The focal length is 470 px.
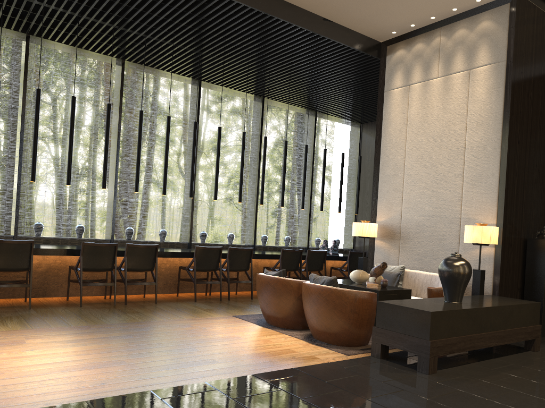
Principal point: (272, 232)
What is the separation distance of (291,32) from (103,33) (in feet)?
9.45

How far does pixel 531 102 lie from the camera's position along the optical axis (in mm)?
6022

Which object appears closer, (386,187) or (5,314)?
(5,314)

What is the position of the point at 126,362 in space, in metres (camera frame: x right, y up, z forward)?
(-1.15, -1.03, 3.71)

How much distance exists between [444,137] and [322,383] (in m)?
4.31

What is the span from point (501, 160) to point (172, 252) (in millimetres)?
4725

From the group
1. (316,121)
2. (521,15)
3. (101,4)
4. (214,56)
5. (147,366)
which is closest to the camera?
(147,366)

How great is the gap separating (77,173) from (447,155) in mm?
17521

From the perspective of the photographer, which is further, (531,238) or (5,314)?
(531,238)

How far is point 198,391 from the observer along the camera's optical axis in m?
3.13

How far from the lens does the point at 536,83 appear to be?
608 cm

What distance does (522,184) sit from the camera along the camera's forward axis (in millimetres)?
5957

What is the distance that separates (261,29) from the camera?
6662mm

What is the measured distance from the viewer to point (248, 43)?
7.15 metres

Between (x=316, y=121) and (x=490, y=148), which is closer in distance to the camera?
(x=490, y=148)

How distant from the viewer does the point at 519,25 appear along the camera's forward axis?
5.77 m

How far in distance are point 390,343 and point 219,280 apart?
3.59 metres

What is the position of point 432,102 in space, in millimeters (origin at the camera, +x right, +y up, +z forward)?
(2252, 1822, 6612)

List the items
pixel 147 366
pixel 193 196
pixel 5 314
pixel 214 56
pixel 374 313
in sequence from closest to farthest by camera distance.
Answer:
pixel 147 366
pixel 374 313
pixel 5 314
pixel 214 56
pixel 193 196

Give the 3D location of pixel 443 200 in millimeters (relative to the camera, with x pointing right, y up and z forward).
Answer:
(2320, 434, 6407)

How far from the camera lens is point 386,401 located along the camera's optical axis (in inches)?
124

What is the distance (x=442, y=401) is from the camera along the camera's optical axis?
3221 millimetres

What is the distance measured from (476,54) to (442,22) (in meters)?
0.79
